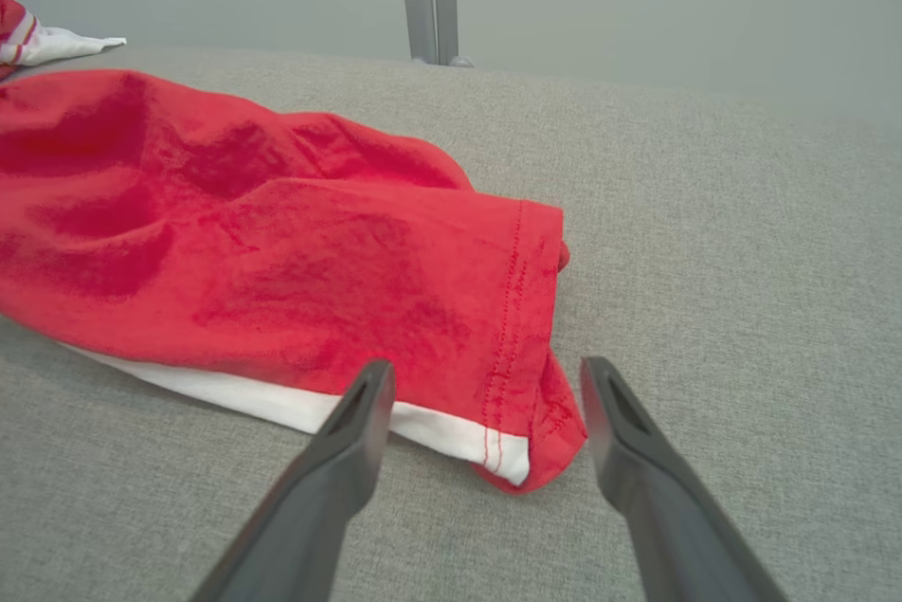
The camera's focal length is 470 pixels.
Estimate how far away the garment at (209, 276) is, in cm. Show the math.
Physical size ≈ 12.6 cm
Endpoints: (171, 389), (268, 109)
Apparent size = √((268 - 171)² + (389 - 109)²) = 296 px
Depth = focal length × physical size / apparent size = 470 × 12.6 / 296 = 20.0 cm
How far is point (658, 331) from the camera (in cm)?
21.8
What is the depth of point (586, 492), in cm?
17.8
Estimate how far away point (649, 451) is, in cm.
7.8
